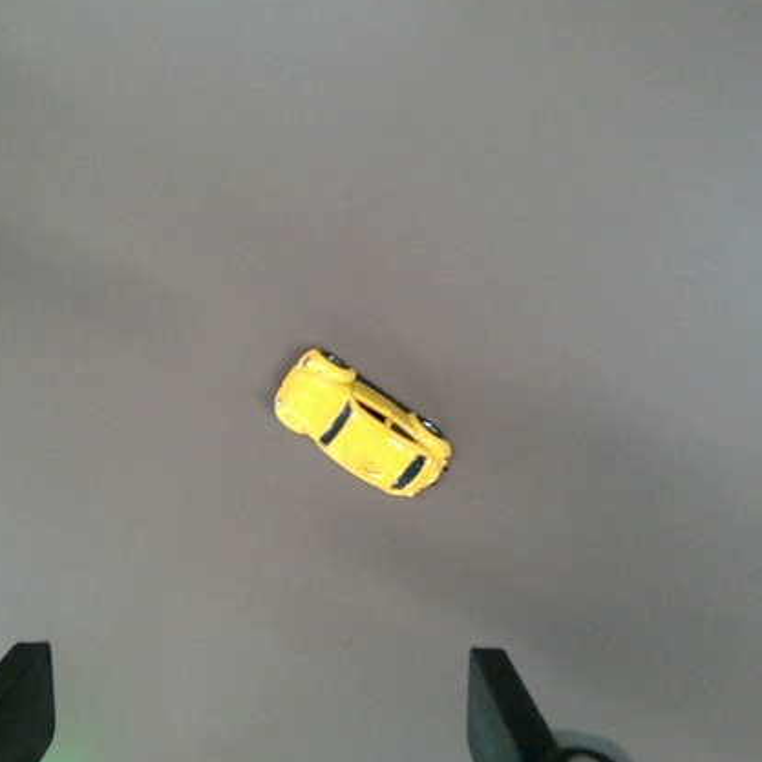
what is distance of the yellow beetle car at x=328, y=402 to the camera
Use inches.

approx. 15.5 inches

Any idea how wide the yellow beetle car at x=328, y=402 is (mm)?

approx. 48 millimeters

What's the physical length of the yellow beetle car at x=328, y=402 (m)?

approx. 0.103 meters

